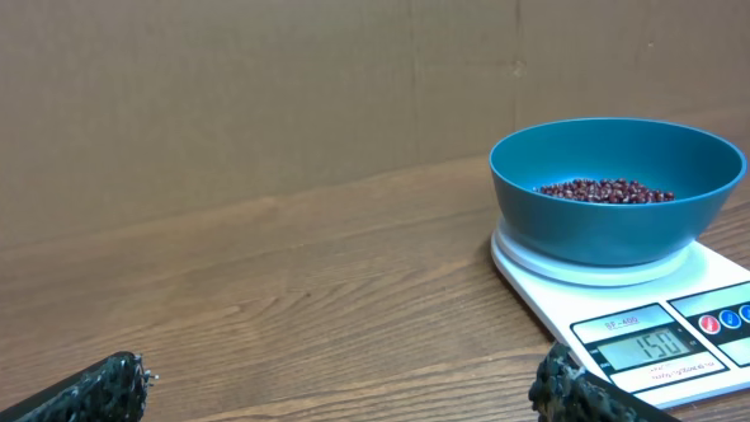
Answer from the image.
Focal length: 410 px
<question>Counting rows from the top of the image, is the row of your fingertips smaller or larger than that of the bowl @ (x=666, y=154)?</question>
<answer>Larger.</answer>
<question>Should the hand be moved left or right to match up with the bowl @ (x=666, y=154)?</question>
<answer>Right.</answer>
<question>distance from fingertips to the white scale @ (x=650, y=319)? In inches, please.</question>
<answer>10.9 in.</answer>
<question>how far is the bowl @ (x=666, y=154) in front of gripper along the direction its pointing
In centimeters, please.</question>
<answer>26.9 cm.</answer>
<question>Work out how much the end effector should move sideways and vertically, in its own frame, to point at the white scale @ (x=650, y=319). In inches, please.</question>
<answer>8.1 in right; 4.1 in down.</answer>
